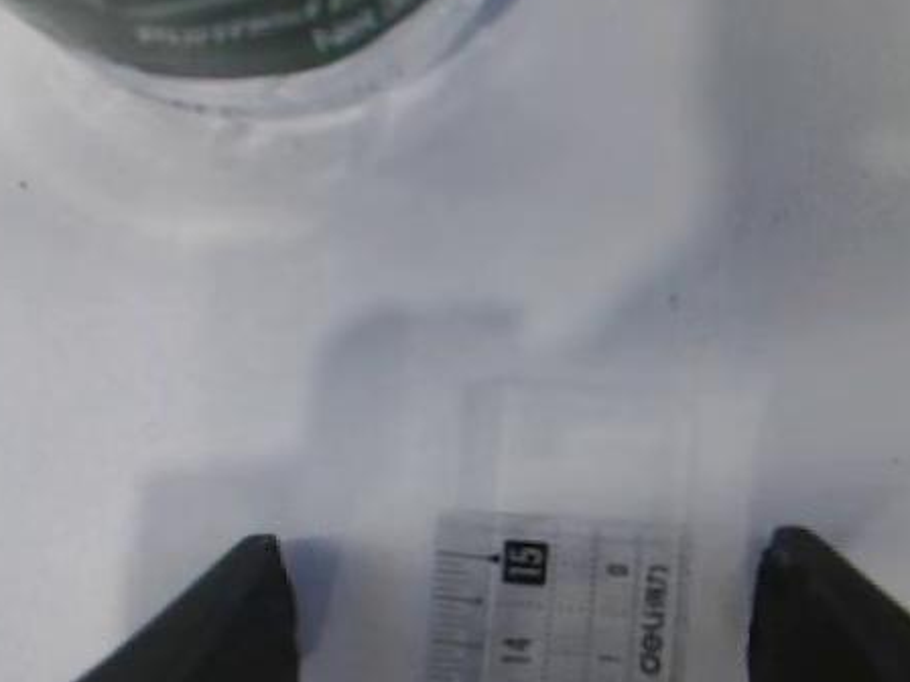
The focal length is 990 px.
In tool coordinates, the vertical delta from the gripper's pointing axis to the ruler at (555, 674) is 1.6 centimeters down.
